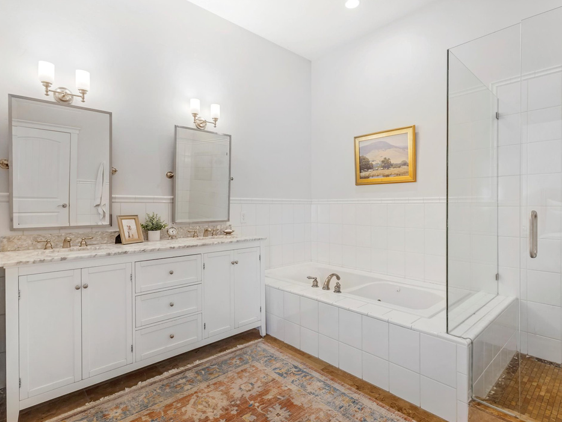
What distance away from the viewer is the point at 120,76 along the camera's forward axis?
2386 mm

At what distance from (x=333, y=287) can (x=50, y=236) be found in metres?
2.44

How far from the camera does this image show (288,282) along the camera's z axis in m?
2.91

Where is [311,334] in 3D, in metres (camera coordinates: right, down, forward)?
(0.23, 0.93, 2.41)

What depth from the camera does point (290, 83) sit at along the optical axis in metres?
3.62

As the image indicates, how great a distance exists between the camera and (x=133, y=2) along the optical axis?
2.47 metres

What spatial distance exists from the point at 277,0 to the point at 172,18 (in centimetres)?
90

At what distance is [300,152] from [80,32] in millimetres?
2280

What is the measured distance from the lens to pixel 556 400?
5.22 feet

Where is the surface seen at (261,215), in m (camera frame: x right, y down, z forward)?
(-0.20, 0.05, 3.32)

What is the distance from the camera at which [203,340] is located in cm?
232

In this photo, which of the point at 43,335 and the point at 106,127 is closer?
the point at 43,335

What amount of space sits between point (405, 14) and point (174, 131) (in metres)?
2.36

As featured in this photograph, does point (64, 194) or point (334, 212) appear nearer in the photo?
point (64, 194)

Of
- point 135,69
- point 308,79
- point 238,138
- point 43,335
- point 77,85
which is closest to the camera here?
point 43,335

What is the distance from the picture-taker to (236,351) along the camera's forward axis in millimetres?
2445

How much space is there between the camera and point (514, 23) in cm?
230

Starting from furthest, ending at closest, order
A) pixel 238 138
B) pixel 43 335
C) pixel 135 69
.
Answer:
1. pixel 238 138
2. pixel 135 69
3. pixel 43 335

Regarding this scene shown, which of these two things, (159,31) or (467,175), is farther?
(159,31)

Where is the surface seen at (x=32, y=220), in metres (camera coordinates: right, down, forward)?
(-1.53, 0.06, 1.99)

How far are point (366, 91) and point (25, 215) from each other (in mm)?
3033

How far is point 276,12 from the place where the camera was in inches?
114

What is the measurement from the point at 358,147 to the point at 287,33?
138 centimetres
